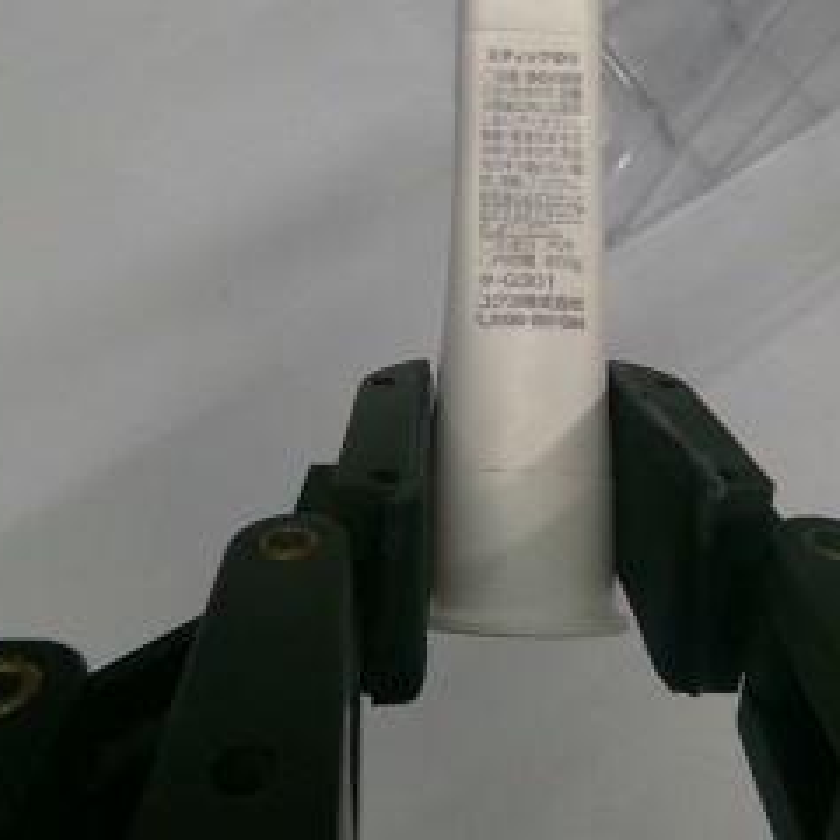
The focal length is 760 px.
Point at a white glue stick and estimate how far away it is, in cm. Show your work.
Pixel: (526, 330)
Endpoints: (446, 318), (603, 318)
Size in pixels = 603 - 446 = 157 px
Real size: about 2.0 cm
Distance from the camera = focal length * real size / size in pixels = 760 * 2.0 / 157 = 9.7 cm
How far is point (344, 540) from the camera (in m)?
0.074
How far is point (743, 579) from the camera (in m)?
0.077
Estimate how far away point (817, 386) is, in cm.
19.9
